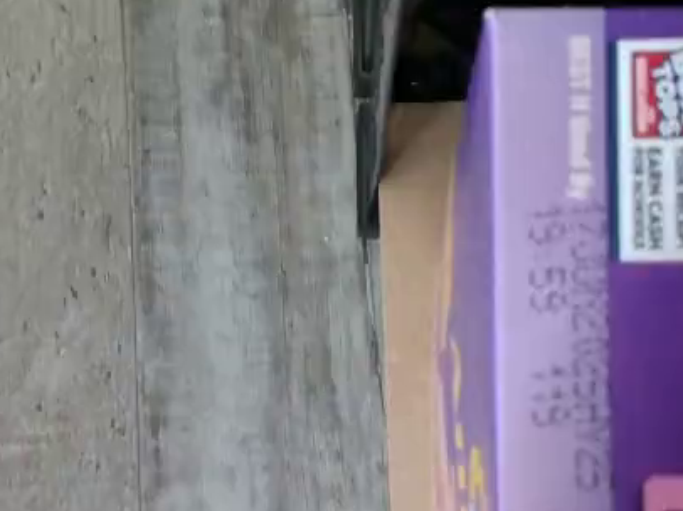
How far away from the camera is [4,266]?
0.383 metres

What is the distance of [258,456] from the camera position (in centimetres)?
37.6

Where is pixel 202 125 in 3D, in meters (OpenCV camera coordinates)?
(-0.053, -0.049, 0.392)

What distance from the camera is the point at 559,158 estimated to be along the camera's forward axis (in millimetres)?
113

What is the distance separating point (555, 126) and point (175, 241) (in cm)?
28.6

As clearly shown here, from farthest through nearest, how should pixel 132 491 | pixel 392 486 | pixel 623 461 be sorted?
pixel 132 491, pixel 392 486, pixel 623 461

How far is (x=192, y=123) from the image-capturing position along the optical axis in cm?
39.2

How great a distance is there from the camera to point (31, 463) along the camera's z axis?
374 millimetres

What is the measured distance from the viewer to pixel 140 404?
378 millimetres

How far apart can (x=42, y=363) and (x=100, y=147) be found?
0.083 m

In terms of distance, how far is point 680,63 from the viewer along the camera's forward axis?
11.2 cm

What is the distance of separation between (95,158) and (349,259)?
10.2cm

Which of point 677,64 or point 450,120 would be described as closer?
point 677,64

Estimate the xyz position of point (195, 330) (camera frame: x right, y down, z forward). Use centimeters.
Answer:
(-5.4, 2.8, 38.2)

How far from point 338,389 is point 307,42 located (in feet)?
0.439

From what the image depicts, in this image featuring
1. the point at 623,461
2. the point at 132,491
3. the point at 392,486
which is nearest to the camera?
the point at 623,461

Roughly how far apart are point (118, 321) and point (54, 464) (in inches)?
2.22

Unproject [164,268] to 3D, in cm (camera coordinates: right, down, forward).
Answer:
(-6.6, 0.5, 38.4)

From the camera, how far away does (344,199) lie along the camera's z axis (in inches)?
15.31

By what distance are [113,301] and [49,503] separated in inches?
3.01

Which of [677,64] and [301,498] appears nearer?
[677,64]

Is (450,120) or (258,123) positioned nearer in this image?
(450,120)

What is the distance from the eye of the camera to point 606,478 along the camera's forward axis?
110 mm
